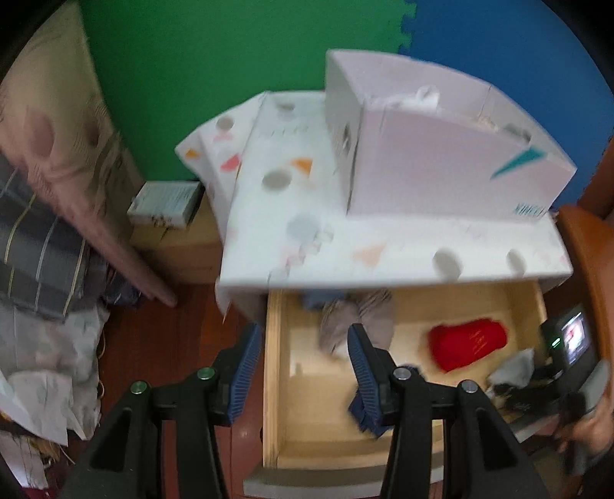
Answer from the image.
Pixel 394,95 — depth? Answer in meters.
Around 0.264 m.
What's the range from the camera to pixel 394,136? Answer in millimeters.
Around 136 mm.
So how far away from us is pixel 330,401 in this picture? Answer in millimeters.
Around 253 mm.
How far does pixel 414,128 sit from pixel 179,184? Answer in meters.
Around 0.578 m.
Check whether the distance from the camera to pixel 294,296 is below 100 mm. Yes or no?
No.
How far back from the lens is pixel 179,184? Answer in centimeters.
Around 53.2 cm.
